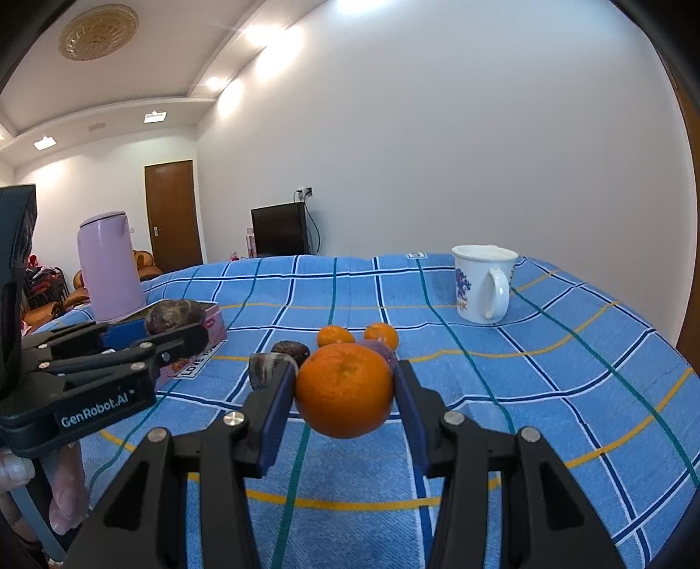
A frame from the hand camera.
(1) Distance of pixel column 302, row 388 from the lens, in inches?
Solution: Approximately 4.3 in.
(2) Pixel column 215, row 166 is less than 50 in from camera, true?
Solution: No.
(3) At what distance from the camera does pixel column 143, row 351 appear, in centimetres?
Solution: Its depth is about 10.2 cm.
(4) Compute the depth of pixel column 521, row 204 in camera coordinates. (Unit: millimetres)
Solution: 976 mm, roughly.
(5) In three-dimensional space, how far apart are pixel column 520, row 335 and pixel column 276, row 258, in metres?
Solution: Around 0.451 m.
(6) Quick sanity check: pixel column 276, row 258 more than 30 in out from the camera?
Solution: No.
